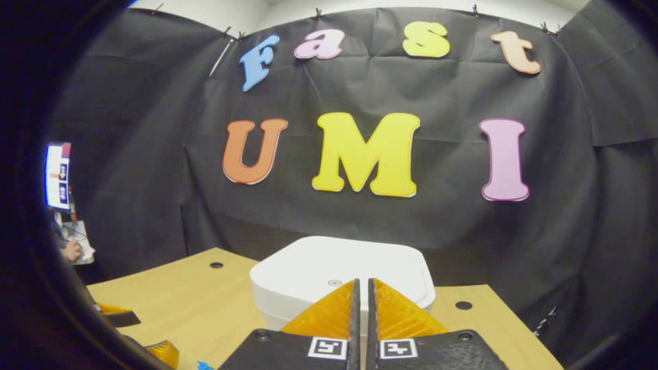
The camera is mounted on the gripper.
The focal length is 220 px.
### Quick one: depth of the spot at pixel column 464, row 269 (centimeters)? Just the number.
56.2

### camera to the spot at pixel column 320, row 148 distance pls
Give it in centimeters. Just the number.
74.6

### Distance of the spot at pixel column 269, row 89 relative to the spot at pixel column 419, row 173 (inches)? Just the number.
28.9

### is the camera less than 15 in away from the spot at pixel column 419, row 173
no

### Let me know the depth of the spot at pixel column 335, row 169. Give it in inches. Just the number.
28.5

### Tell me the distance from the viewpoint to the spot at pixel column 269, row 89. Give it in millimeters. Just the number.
847

